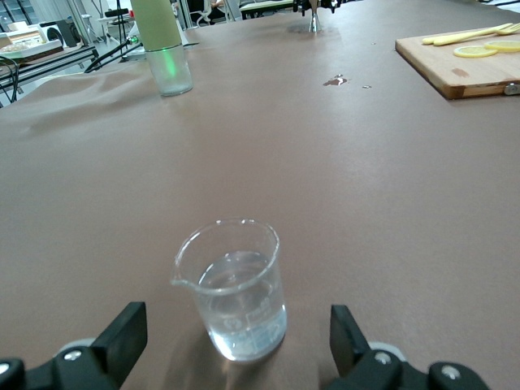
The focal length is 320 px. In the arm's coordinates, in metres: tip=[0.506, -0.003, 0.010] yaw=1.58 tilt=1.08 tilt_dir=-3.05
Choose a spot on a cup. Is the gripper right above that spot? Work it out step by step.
Cup: pixel (226, 262)
Where the gripper would land: (248, 330)
Error right in the image ≈ -0.007 m
Error up in the image ≈ 0.023 m
Image right, in the arm's axes = (cos(yaw), sin(yaw)) = (cos(1.58), sin(1.58)) = (-0.009, 1.000)
Image up, in the arm's axes = (-sin(yaw), cos(yaw)) = (-1.000, -0.009)
Move = error right × image right + error up × image up = -0.007 × (-0.009, 1.000) + 0.023 × (-1.000, -0.009) = (-0.023, -0.007) m
Goal = tip + move = (0.506, -0.003) + (-0.023, -0.007) = (0.483, -0.010) m
Distance to move = √((-0.023)² + (-0.007)²) = 0.024 m
Lined up (within 0.02 m)? 0.024 ≥ 0.02, so no
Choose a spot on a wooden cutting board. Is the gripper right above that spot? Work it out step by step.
Wooden cutting board: pixel (459, 77)
Where the gripper would land: (248, 330)
Error right in the image ≈ 0.276 m
Error up in the image ≈ 0.317 m
Image right, in the arm's axes = (cos(yaw), sin(yaw)) = (cos(1.58), sin(1.58)) = (-0.009, 1.000)
Image up, in the arm's axes = (-sin(yaw), cos(yaw)) = (-1.000, -0.009)
Move = error right × image right + error up × image up = 0.276 × (-0.009, 1.000) + 0.317 × (-1.000, -0.009) = (-0.319, 0.273) m
Goal = tip + move = (0.506, -0.003) + (-0.319, 0.273) = (0.187, 0.270) m
Distance to move = √((-0.319)² + 0.273²) = 0.420 m
Lined up (within 0.02 m)? 0.420 ≥ 0.02, so no
